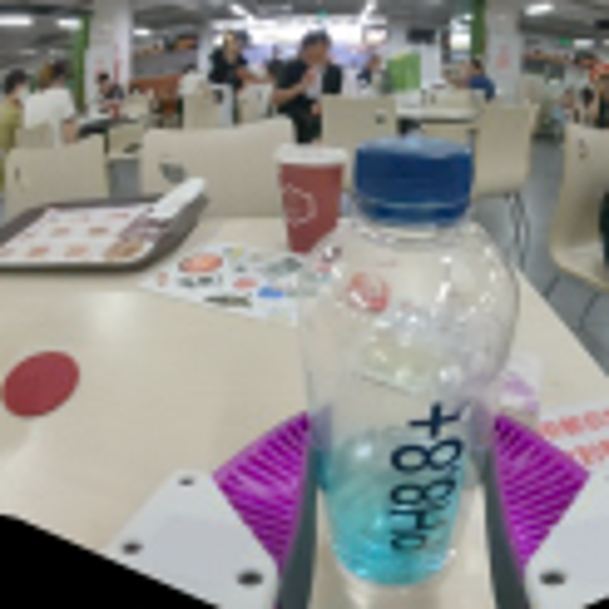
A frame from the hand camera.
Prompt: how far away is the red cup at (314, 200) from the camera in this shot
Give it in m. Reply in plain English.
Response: The distance from the camera to the red cup at (314, 200) is 0.501 m.

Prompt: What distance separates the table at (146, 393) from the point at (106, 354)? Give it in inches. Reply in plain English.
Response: Going straight from the table at (146, 393) to the point at (106, 354) covers 3.0 in.

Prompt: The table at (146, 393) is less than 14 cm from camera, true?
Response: Nope

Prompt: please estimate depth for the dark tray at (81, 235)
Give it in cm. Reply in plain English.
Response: Along the camera's viewing axis, the dark tray at (81, 235) is 63.2 cm out.

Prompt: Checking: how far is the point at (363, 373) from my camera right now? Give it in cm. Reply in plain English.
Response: The camera is separated from the point at (363, 373) by 9.3 cm.

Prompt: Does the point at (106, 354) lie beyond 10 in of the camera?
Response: Yep

